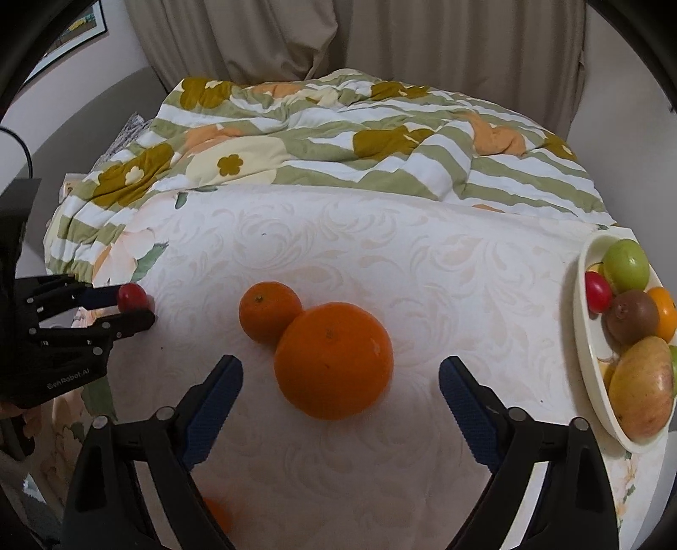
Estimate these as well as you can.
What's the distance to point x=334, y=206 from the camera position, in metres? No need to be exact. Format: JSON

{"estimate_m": 0.21}

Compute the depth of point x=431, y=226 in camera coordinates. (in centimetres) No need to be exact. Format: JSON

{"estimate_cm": 19}

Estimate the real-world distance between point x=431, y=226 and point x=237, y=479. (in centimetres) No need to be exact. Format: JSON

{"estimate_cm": 22}

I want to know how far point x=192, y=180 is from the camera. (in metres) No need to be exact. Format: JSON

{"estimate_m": 0.54}

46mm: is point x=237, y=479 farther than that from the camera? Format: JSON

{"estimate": true}

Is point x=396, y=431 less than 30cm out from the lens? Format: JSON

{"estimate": true}

